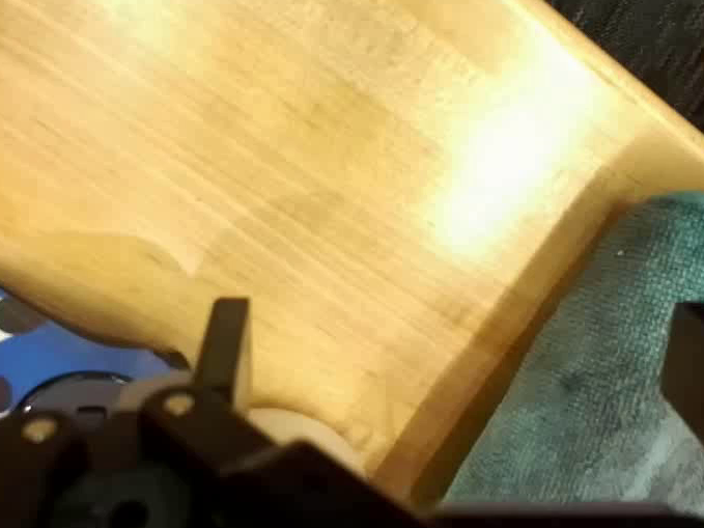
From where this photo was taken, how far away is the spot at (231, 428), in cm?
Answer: 10.7
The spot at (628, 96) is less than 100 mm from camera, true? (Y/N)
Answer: N
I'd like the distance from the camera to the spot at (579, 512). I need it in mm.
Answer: 97
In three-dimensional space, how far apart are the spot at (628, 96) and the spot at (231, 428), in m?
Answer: 0.196
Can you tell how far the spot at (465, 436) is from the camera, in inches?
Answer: 12.1
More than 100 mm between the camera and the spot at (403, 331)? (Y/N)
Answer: Y
